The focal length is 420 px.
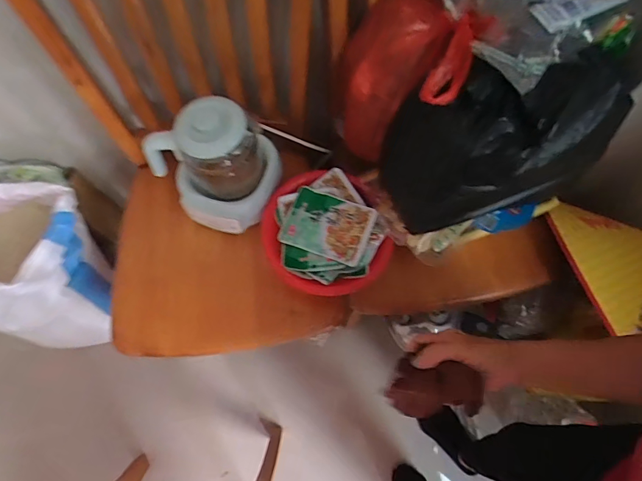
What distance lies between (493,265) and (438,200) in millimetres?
350

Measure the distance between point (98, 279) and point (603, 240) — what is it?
105.6 centimetres

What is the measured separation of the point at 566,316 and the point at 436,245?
1.556 ft

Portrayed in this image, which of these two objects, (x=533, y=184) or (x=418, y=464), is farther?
(x=418, y=464)

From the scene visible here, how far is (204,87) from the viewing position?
715 millimetres

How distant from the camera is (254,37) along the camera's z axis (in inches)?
25.88

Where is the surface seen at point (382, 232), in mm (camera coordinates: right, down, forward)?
(110, -15, 741)

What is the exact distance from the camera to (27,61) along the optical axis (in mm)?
689

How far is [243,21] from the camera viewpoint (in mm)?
627

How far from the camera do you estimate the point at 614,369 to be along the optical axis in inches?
16.41

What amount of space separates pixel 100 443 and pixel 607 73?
53.45 inches

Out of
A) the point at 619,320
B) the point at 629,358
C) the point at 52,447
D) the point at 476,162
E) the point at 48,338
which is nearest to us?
the point at 629,358

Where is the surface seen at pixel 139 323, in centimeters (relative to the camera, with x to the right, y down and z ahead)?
(-31.7, 14.5, 72.9)

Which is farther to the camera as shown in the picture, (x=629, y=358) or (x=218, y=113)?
(x=218, y=113)

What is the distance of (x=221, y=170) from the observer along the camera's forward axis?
64.8 centimetres

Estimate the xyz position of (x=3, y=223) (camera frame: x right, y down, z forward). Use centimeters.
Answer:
(-71.2, -3.9, 93.6)

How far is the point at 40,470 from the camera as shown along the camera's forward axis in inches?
48.60

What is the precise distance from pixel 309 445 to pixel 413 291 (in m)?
0.559

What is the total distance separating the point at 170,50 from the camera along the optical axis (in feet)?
2.142

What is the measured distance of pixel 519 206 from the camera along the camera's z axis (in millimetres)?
720

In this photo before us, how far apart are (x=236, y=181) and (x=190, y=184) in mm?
76

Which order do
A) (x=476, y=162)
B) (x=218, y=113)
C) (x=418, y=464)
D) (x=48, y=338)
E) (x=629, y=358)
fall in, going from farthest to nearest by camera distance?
(x=418, y=464) > (x=48, y=338) > (x=218, y=113) > (x=476, y=162) > (x=629, y=358)

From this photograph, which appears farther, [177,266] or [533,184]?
[177,266]
